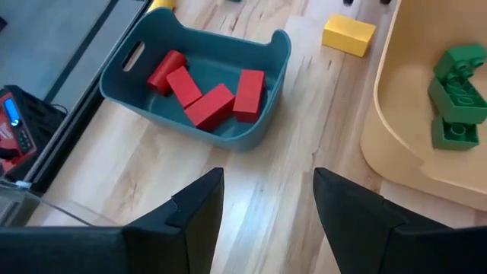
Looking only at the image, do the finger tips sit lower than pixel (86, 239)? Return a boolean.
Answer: False.
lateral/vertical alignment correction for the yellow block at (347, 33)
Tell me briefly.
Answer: Just 121 millimeters to the right and 76 millimeters up.
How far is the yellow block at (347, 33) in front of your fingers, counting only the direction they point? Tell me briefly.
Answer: Something like 249 millimeters.
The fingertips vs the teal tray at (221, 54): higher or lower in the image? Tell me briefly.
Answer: The fingertips are lower in the image.
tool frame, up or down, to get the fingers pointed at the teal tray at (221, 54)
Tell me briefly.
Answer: It's up in the gripper's frame.
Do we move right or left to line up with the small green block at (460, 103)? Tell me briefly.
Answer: Pretty sure it's right.
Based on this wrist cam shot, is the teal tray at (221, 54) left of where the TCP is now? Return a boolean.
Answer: true
